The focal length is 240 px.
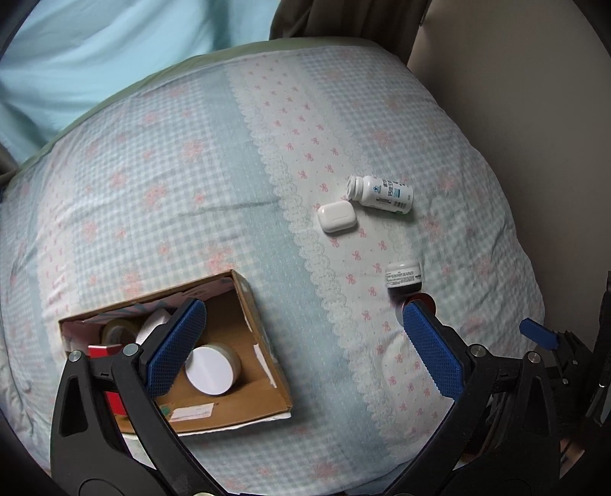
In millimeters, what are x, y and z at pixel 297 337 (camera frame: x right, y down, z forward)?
(-11, 149, 314)

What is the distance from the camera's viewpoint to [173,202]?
0.342 metres

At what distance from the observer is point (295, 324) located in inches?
12.60

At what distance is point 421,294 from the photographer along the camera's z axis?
31.2cm

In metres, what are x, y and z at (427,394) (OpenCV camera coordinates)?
(0.204, 0.271, 0.287)

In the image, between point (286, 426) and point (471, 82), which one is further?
point (471, 82)

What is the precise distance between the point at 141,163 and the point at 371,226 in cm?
43.6

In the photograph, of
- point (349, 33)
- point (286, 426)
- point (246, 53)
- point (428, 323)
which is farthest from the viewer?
point (349, 33)

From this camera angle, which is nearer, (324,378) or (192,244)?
(324,378)

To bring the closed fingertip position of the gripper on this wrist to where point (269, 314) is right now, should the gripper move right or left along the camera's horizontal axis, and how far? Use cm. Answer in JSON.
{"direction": "left", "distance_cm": 5.2}

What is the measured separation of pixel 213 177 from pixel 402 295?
36.1 centimetres

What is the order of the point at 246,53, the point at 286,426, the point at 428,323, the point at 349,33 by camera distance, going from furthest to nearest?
1. the point at 349,33
2. the point at 246,53
3. the point at 286,426
4. the point at 428,323

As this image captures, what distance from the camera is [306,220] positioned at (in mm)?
363

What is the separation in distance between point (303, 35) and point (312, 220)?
614 millimetres

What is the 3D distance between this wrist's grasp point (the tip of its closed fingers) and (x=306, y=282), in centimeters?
21.2

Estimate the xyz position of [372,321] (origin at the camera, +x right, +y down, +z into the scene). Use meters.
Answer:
(0.101, 0.133, 0.328)

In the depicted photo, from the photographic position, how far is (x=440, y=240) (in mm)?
374

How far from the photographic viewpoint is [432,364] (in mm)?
75

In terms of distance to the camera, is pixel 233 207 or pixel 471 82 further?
pixel 471 82

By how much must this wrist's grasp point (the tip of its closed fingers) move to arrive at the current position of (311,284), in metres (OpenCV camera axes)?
(0.009, 0.040, 0.209)

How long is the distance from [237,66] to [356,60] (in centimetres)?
30.6

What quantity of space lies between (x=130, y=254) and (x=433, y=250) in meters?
0.517

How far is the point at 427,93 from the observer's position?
503 mm

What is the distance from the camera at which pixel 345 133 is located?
1.359 feet

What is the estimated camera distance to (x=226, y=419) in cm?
19.1

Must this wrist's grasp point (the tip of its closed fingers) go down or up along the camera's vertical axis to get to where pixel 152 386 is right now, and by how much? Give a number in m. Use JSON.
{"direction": "down", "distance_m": 0.019}

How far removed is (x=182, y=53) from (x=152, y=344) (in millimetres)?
921
